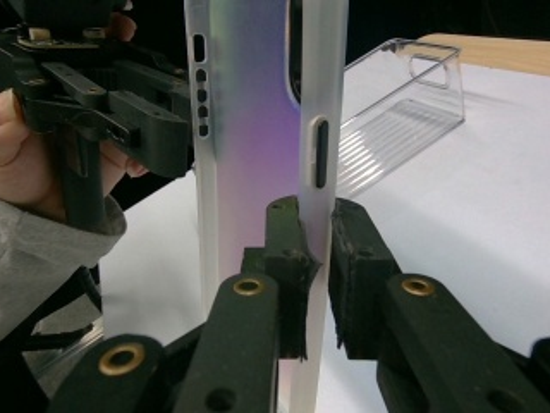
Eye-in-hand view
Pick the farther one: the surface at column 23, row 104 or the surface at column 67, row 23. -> surface at column 67, row 23
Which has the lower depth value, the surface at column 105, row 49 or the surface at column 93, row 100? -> surface at column 93, row 100
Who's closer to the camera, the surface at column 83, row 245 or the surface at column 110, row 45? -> surface at column 110, row 45
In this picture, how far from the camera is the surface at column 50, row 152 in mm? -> 247
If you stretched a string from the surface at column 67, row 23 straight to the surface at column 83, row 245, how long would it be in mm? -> 150
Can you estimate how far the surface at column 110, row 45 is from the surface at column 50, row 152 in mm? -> 80
